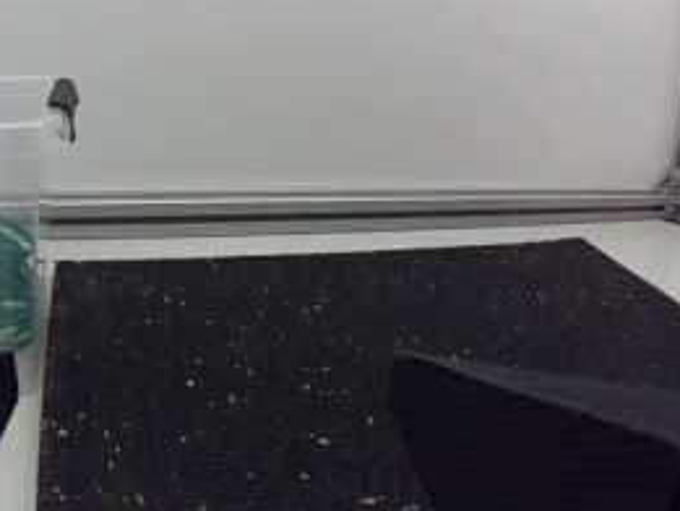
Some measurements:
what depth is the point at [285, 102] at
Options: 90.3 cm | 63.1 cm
63.1 cm
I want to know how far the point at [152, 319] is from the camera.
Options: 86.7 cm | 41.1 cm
41.1 cm
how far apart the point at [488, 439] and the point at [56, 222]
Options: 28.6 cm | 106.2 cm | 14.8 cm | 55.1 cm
55.1 cm
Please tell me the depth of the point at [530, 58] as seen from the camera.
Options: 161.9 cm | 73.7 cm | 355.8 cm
73.7 cm
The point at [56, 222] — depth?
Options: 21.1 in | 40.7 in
21.1 in
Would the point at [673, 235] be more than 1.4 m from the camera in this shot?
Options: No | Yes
No
